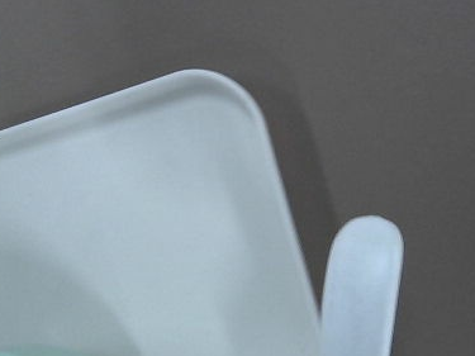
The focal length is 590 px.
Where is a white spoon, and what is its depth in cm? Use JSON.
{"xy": [362, 280], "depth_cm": 11.1}
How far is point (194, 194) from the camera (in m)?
0.281
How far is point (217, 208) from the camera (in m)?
0.278
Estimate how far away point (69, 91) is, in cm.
29.9
